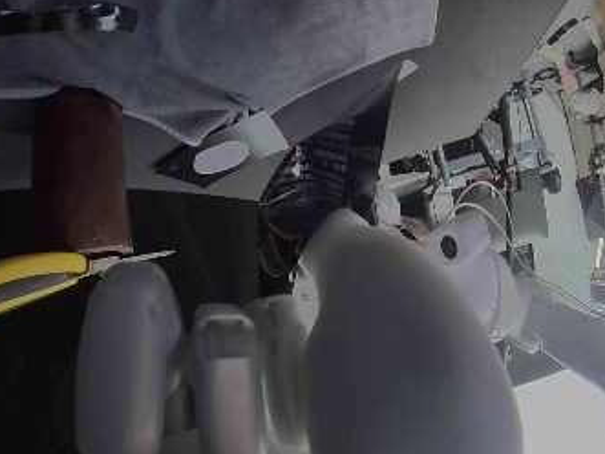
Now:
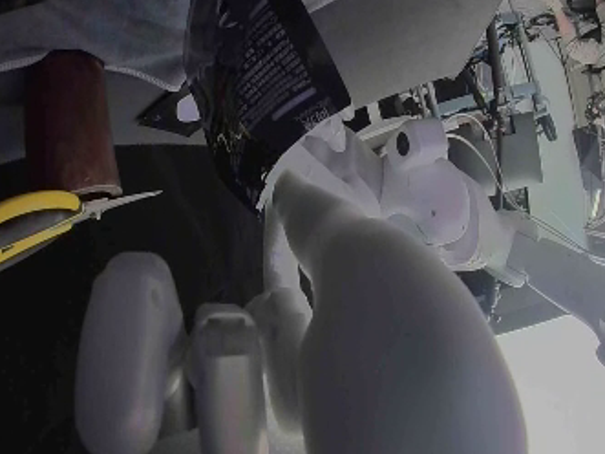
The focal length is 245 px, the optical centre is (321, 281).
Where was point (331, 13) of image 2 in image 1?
[357, 80]
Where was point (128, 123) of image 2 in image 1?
[143, 169]
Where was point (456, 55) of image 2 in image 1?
[471, 119]
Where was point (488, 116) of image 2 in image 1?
[498, 176]
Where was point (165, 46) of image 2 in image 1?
[187, 99]
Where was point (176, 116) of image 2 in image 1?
[193, 167]
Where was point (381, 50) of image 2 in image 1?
[400, 115]
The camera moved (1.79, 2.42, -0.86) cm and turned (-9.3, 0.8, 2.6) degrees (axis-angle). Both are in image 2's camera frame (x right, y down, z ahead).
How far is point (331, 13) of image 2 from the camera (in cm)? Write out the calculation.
Match in image 1: (357, 80)
Lens distortion: too large to triangulate
Estimated depth: about 23.4 cm
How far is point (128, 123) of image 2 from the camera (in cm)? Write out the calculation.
Match in image 1: (143, 169)
Lens distortion: too large to triangulate
Estimated depth: about 25.4 cm
